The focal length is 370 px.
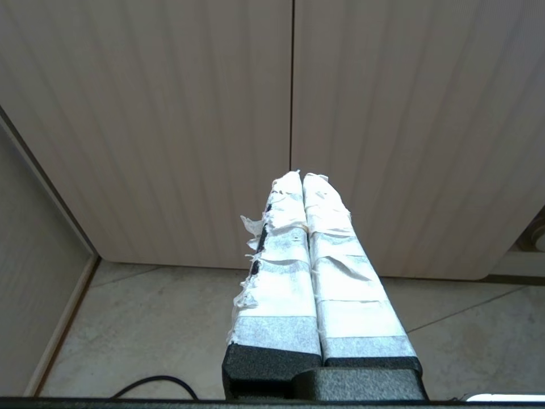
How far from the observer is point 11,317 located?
66.0 centimetres

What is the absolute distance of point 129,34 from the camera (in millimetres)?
456

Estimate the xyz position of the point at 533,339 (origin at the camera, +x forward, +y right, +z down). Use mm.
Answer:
(781, 549, 285)

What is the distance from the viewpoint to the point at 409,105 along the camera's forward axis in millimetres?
505

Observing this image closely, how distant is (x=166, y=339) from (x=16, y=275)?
315 mm

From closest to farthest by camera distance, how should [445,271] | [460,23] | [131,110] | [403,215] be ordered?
1. [460,23]
2. [131,110]
3. [403,215]
4. [445,271]

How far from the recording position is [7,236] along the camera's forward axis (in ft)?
2.109

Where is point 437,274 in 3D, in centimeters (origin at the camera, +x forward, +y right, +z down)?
(81.3, 35.8, 15.2)

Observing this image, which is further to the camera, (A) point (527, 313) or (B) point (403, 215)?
(A) point (527, 313)

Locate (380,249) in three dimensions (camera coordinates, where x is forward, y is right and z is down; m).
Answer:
(0.762, 0.219, 0.093)

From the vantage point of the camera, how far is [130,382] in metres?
0.736

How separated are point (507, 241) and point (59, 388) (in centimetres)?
92.3

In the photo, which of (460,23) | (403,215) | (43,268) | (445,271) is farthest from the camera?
(445,271)

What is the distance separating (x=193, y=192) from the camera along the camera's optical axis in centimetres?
66.9

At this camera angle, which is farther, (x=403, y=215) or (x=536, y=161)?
(x=403, y=215)

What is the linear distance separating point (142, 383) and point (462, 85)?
2.488 feet

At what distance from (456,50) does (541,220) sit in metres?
0.535

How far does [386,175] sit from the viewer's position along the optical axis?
60.5 centimetres

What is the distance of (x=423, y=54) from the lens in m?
0.450

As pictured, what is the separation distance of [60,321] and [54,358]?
0.073 metres

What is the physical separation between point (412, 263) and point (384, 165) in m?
0.300

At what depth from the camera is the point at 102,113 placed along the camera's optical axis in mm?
548

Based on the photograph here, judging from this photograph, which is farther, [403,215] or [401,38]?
[403,215]
